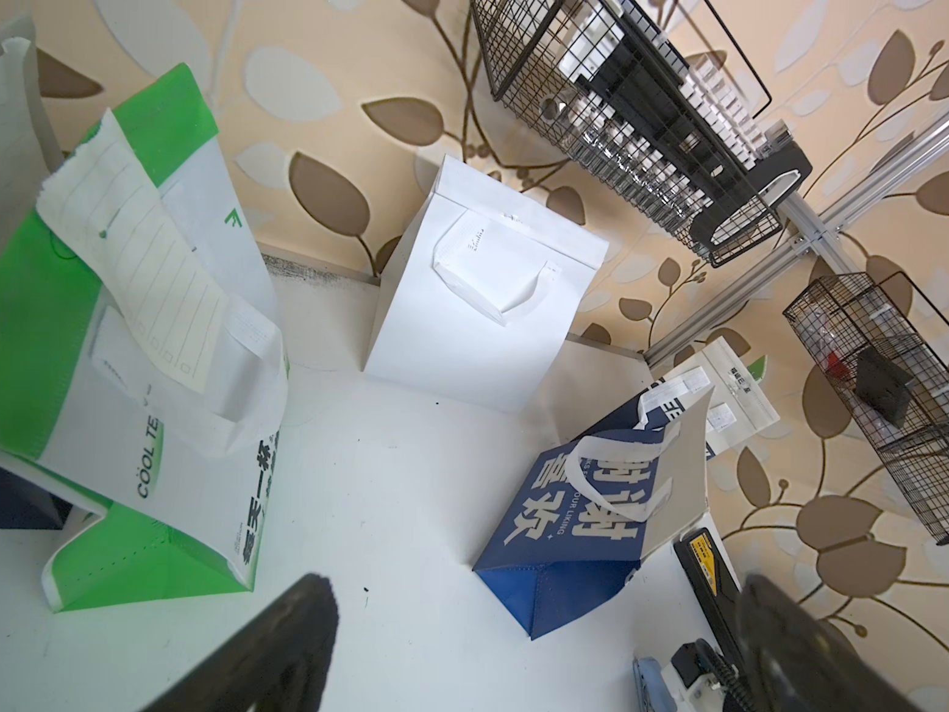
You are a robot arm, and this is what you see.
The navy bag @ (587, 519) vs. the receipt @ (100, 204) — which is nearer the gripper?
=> receipt
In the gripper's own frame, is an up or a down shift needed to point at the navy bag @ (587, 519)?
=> down
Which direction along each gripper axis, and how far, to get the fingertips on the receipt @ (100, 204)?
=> 18.9 cm to the left, 6.6 cm up and 12.6 cm forward
